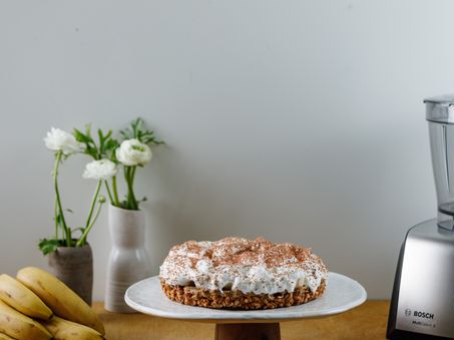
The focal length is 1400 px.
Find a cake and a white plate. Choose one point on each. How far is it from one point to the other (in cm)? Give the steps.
Cake: at (242, 275), depth ~ 161.5 cm
White plate: at (316, 308), depth ~ 162.1 cm
Gap in the image plane ~ 9.4 cm
Depth gap = 162.1 - 161.5 = 0.6 cm
Straight-line distance = sqrt(gap in the image plane**2 + depth gap**2) = sqrt(9.4**2 + 0.6**2) = 9.4 cm
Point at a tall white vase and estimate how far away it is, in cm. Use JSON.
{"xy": [125, 257], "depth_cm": 192.6}
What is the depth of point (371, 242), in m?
2.017
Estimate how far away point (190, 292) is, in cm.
162.4
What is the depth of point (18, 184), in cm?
198.1
